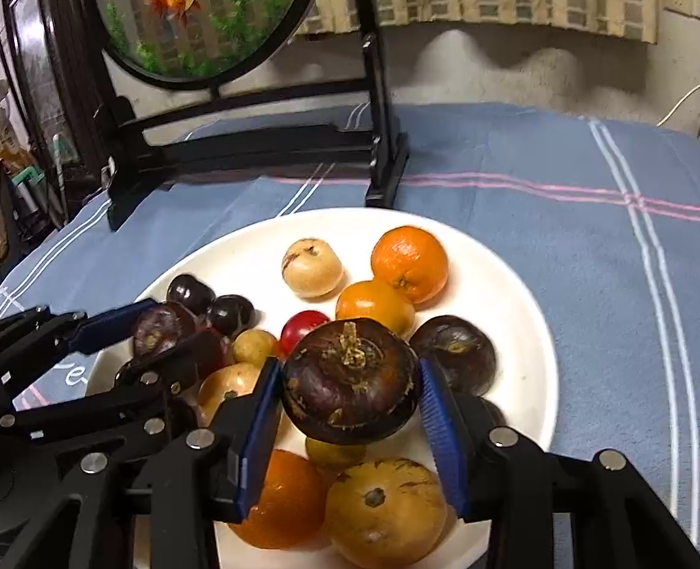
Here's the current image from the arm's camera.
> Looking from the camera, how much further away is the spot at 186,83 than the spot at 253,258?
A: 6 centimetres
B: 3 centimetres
A: 6 centimetres
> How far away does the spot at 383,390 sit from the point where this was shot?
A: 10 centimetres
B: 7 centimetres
A: 10 centimetres
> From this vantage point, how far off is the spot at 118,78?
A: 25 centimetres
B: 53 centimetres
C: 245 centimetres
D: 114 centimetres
D: 114 centimetres
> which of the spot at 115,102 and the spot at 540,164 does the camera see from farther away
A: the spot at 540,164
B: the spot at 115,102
B: the spot at 115,102
